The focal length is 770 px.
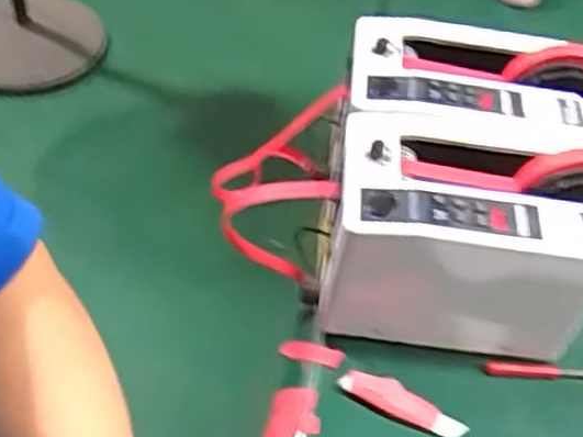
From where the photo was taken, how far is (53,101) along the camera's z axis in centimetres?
202.3

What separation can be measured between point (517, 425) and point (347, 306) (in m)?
0.168

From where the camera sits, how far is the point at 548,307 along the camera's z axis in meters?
0.615

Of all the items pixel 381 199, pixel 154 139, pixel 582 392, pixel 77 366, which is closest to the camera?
pixel 77 366

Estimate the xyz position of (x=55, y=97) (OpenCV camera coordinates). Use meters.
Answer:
(-0.613, -0.315, 2.011)

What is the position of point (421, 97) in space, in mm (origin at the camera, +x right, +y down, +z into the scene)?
(111, -104, 663)

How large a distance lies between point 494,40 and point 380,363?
324mm

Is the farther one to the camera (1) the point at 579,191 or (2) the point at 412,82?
(2) the point at 412,82

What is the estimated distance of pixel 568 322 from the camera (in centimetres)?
62.8

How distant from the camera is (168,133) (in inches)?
75.71

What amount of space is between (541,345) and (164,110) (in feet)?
4.680

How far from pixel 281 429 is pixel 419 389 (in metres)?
0.117

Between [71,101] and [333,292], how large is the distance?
1537 mm

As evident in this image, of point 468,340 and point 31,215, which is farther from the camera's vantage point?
point 468,340

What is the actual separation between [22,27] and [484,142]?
1.631 metres

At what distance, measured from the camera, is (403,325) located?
647 mm

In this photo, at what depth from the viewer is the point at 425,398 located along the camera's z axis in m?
0.629

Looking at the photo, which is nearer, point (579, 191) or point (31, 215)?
point (31, 215)

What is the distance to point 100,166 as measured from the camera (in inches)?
80.21

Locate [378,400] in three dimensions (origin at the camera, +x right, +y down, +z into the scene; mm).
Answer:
(70, 146, 622)

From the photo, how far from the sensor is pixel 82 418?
342mm

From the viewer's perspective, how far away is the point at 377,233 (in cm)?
56.7

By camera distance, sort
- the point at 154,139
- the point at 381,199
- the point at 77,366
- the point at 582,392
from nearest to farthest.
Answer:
the point at 77,366
the point at 381,199
the point at 582,392
the point at 154,139
